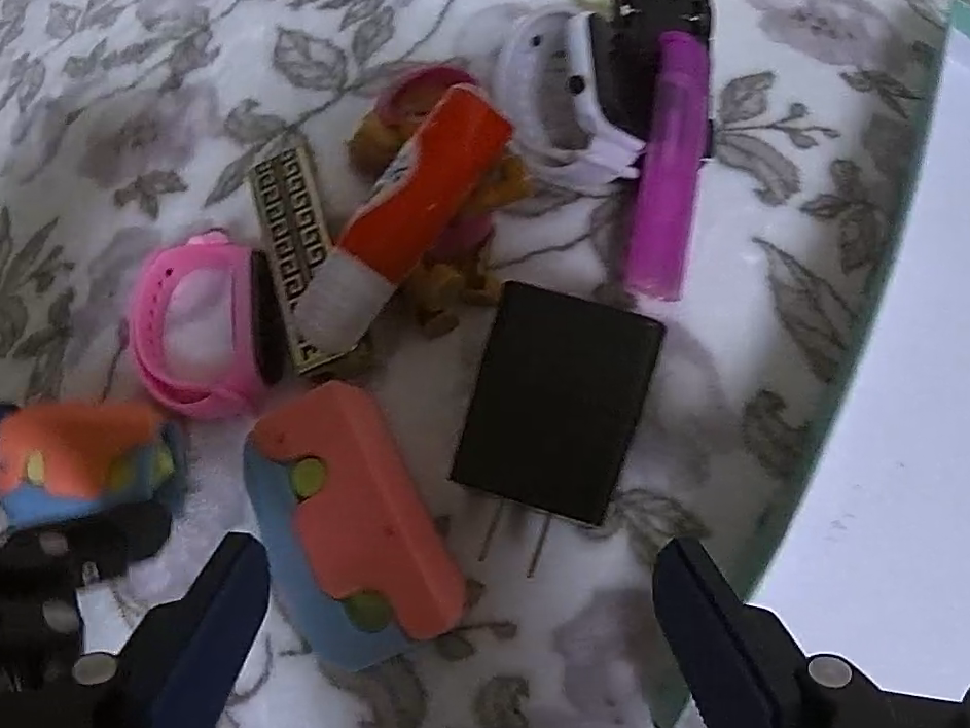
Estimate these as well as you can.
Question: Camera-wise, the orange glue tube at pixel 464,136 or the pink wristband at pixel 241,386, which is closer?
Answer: the orange glue tube

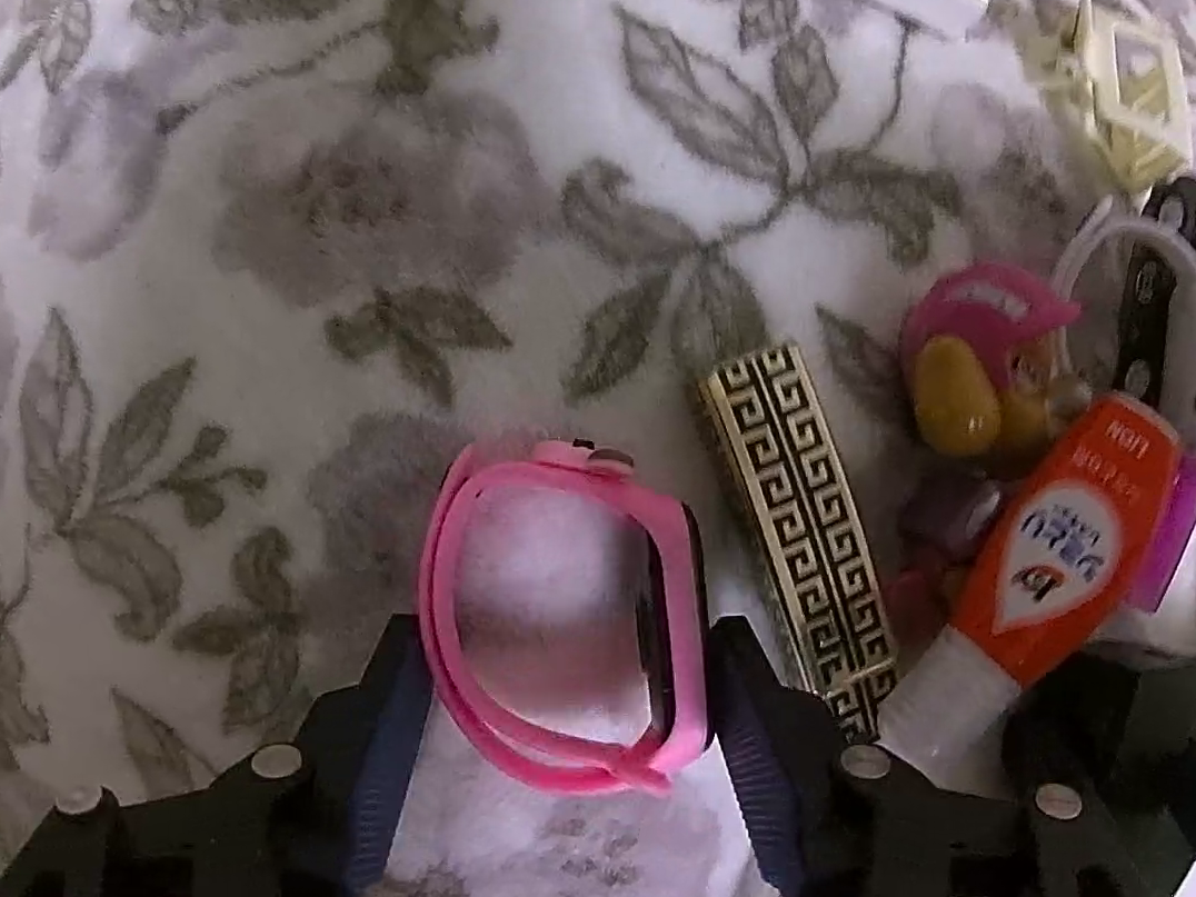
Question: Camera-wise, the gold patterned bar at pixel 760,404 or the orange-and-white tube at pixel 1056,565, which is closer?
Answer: the orange-and-white tube

